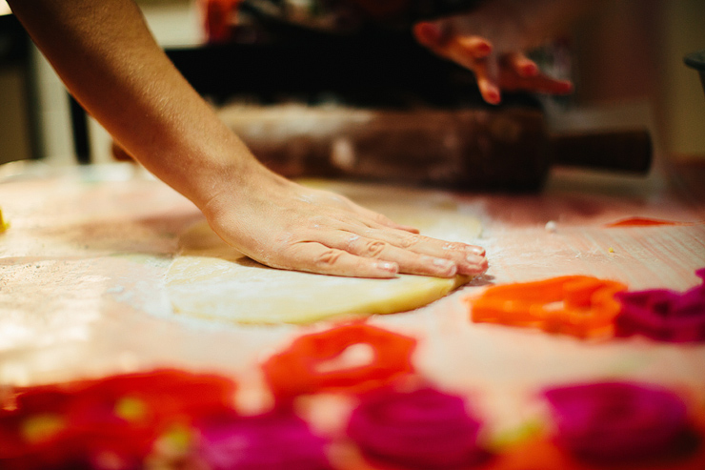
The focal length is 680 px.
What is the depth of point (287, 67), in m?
0.77
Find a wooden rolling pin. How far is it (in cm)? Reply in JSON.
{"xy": [430, 147], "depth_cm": 57.2}
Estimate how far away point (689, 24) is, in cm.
82.7
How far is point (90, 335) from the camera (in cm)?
28.5
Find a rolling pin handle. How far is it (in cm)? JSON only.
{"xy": [604, 151], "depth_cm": 59.0}
